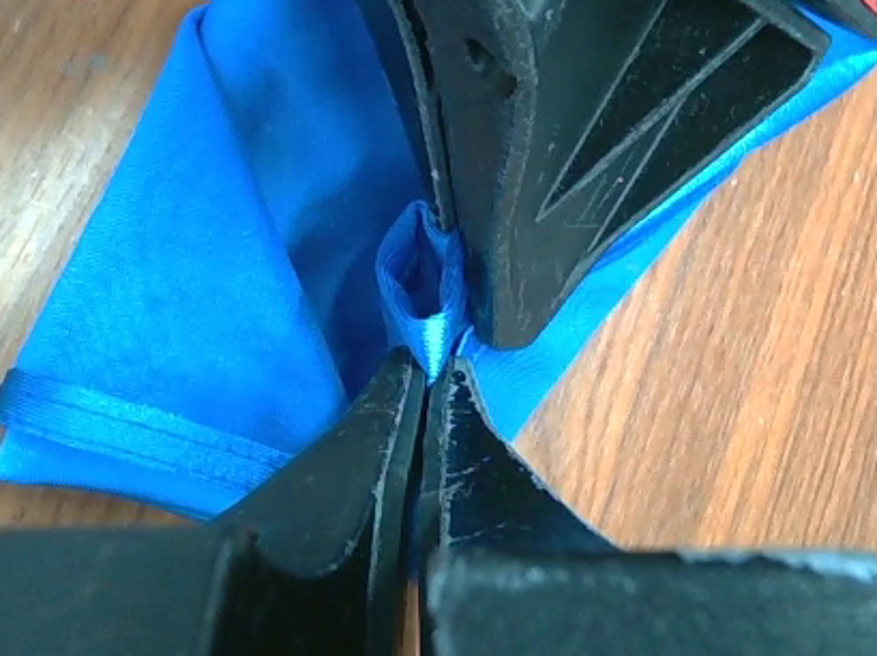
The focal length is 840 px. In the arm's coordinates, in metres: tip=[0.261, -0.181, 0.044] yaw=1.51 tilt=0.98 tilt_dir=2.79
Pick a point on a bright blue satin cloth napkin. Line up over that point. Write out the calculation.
Bright blue satin cloth napkin: pixel (260, 247)
Going straight down, the gripper lands at: (374, 359)
Offset right in the image: about -0.027 m
Offset up in the image: about 0.022 m
Image right, in the arm's axes = (cos(yaw), sin(yaw)) = (cos(1.51), sin(1.51)) = (0.061, 0.998)
Image up, in the arm's axes = (-sin(yaw), cos(yaw)) = (-0.998, 0.061)
Move = offset right * image right + offset up * image up = -0.027 * (0.061, 0.998) + 0.022 * (-0.998, 0.061) = (-0.024, -0.026) m
New position = tip + move = (0.261, -0.181) + (-0.024, -0.026) = (0.237, -0.207) m
Length of the move = sqrt((-0.024)^2 + (-0.026)^2) = 0.035 m
Lined up before the move (within 0.02 m)? 0.035 >= 0.02, so no
